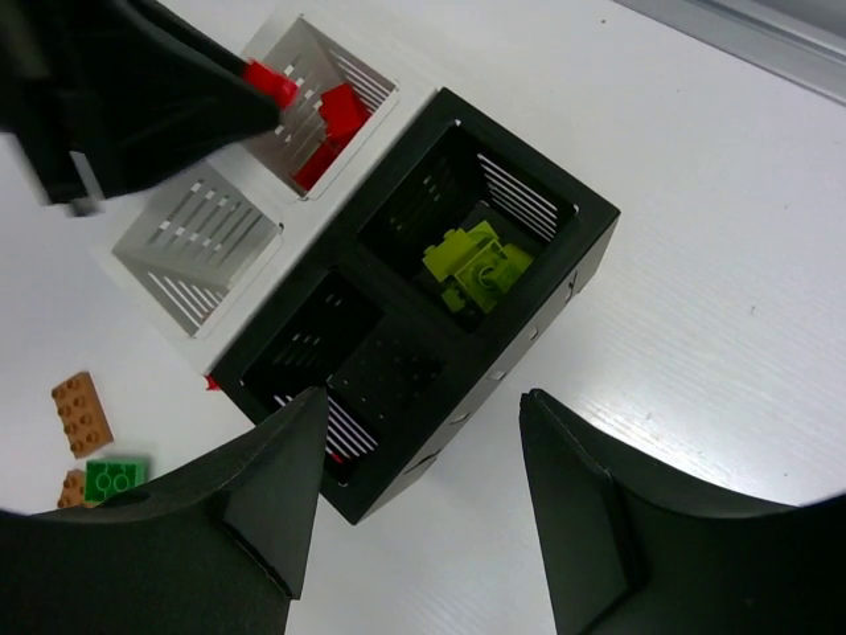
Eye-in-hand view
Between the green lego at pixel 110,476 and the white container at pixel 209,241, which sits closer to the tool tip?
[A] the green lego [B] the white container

[B]

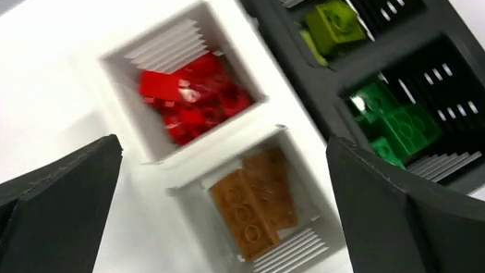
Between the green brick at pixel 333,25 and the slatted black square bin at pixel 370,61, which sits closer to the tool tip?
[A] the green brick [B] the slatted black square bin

[B]

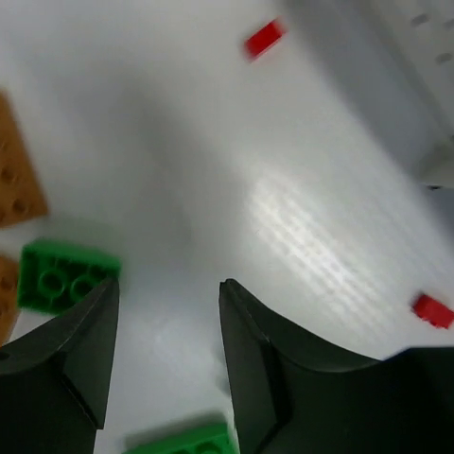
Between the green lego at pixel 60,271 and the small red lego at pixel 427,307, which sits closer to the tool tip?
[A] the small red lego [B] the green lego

[B]

